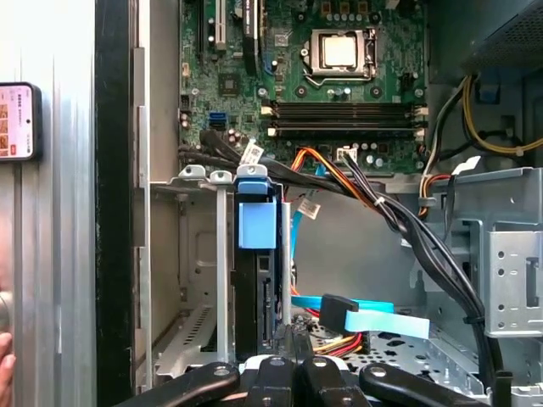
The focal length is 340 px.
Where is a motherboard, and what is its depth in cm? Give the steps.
Pixel: (283, 75)
Endpoints: (181, 88), (425, 88)
Span in pixels = 425 - 181 = 244 px
Physical span ≈ 24.2 cm
Depth = focal length × physical span / span in pixels = 340 × 24.2 / 244 = 33.7 cm
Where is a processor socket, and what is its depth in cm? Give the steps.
Pixel: (334, 52)
Endpoints: (301, 54), (375, 54)
Span in pixels = 375 - 301 = 74 px
Physical span ≈ 7.4 cm
Depth = focal length × physical span / span in pixels = 340 × 7.4 / 74 = 34.0 cm
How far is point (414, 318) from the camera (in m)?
0.136
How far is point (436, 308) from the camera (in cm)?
32.0
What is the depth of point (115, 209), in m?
0.171
